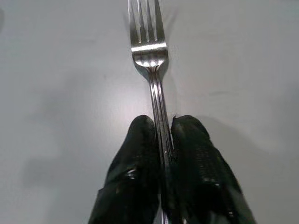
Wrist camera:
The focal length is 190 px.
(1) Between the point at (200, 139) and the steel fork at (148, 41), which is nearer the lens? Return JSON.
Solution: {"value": "point at (200, 139)"}
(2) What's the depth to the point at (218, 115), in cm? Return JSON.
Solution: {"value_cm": 10.7}
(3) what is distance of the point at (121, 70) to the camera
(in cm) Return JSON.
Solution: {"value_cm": 12.0}
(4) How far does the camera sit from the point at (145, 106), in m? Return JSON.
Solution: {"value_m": 0.110}
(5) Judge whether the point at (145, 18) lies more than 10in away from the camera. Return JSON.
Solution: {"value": false}
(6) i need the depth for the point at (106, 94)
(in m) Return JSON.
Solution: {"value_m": 0.116}
